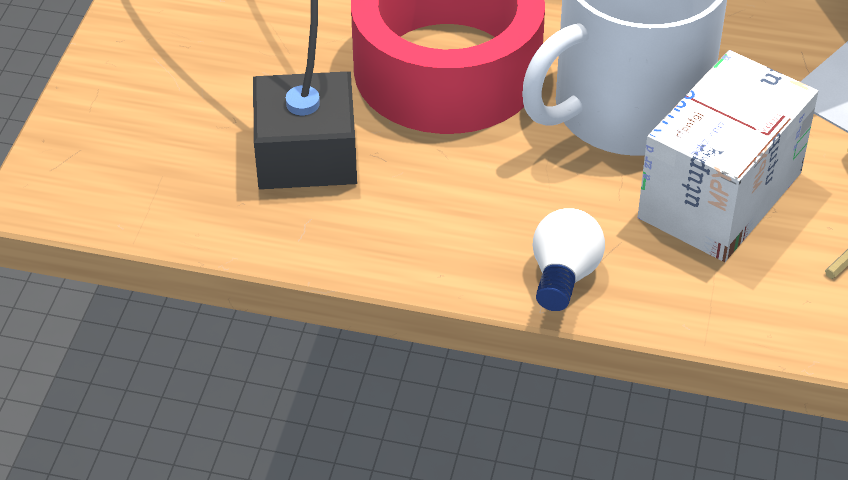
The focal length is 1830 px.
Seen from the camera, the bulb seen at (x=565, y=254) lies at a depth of 0.895 metres.
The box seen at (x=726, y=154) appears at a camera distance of 0.896 metres.
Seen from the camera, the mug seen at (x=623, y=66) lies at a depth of 0.937 metres.
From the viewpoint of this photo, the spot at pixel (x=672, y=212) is 0.930 metres away.
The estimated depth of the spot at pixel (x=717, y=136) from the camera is 0.905 metres.
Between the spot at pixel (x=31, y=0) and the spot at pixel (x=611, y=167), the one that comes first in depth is the spot at pixel (x=611, y=167).
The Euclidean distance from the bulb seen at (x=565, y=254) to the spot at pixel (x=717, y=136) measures 0.096 metres.
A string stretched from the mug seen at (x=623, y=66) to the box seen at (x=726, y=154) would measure 0.078 metres.
